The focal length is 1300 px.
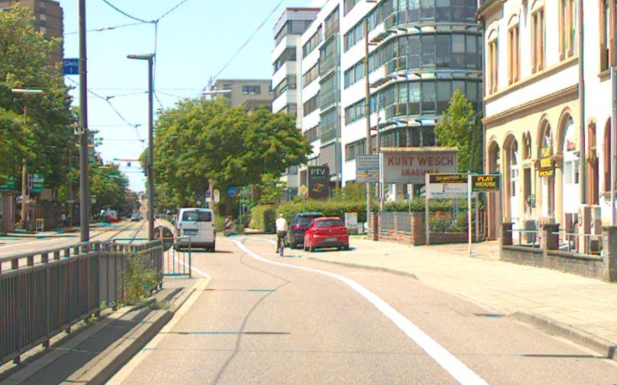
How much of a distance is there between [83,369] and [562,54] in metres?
32.7

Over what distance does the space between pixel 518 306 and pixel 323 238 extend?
35.5 metres

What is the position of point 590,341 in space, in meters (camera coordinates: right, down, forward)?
(3.39, 1.71, 15.51)

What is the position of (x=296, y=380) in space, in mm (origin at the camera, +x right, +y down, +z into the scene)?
(-111, 1635, 11770)

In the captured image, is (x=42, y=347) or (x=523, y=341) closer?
(x=42, y=347)

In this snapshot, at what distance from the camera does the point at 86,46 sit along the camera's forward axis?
54.5 ft

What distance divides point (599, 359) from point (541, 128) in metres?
32.1

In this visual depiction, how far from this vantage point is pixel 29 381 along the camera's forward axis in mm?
10594

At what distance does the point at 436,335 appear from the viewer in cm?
1637

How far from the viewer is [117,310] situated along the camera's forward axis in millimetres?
18132

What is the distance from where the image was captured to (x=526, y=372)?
12422 millimetres

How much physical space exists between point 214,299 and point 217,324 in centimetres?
508

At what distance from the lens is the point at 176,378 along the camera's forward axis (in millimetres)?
11928

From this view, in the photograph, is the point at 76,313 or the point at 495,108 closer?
the point at 76,313

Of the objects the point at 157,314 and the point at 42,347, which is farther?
the point at 157,314

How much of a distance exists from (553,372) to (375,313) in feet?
23.8

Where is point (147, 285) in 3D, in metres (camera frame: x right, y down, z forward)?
(-2.82, 1.54, 22.68)

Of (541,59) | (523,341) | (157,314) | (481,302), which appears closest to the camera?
(523,341)

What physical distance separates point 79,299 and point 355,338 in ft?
11.2

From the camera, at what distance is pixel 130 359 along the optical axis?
44.3ft

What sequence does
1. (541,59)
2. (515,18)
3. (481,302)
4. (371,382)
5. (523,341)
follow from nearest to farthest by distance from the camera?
(371,382), (523,341), (481,302), (541,59), (515,18)

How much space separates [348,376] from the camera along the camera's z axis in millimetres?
12148

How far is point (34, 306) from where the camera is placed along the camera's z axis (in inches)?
480
